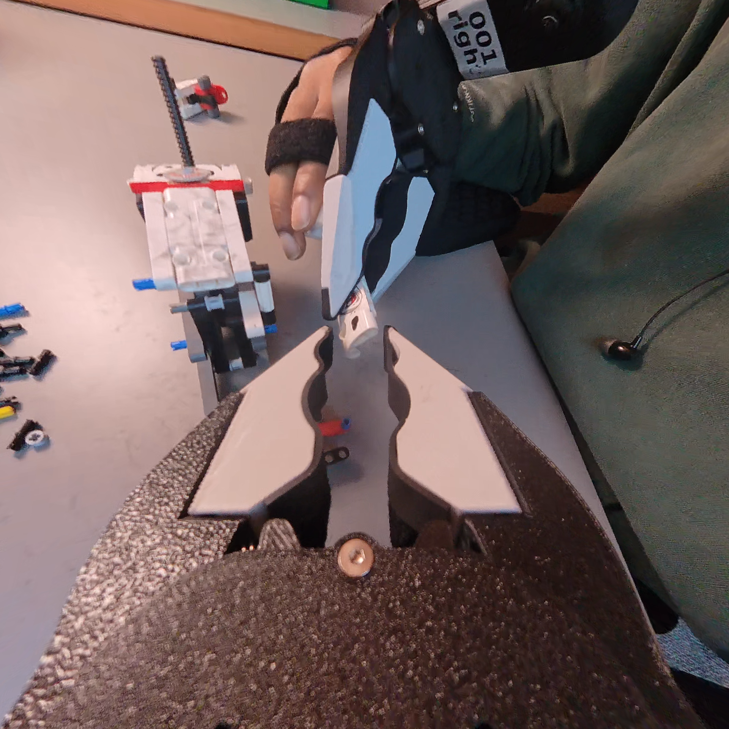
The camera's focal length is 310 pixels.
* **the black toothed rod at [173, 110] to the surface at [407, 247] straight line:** 16.3 centimeters
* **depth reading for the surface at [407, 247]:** 17.7 centimeters
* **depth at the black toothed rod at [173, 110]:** 18.3 centimeters
